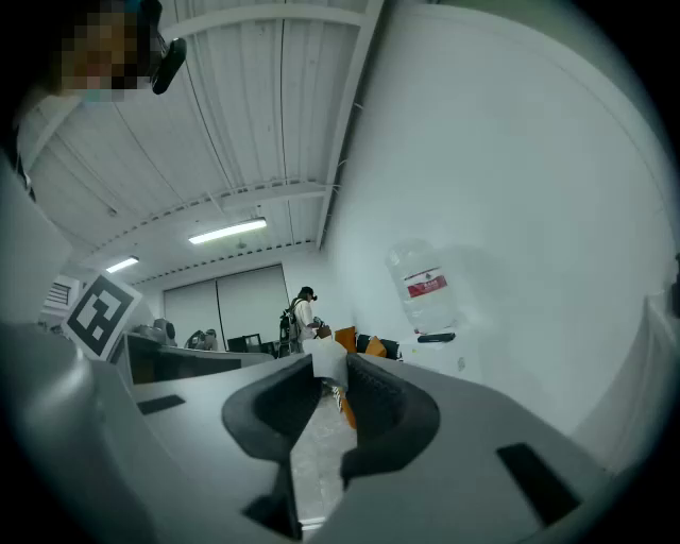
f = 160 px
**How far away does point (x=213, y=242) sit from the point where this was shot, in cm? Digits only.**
252.1

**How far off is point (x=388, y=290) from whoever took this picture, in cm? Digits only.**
142.8

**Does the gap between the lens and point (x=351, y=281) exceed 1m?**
yep

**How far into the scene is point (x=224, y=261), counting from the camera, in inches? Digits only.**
125.1

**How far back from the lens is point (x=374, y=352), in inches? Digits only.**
53.1

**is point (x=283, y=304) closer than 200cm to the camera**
nope

